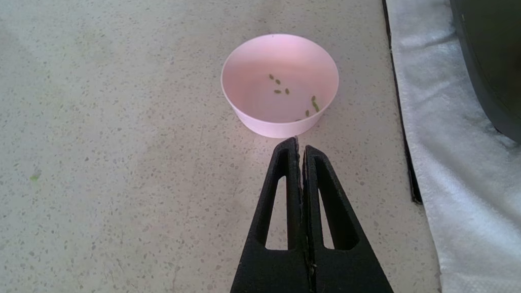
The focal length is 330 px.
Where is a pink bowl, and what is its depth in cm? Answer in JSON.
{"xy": [278, 72], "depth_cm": 38.0}
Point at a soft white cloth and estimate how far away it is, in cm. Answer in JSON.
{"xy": [506, 191], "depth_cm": 30.3}
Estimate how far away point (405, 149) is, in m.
0.339
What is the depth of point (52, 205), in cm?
30.8
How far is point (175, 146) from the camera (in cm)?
33.8
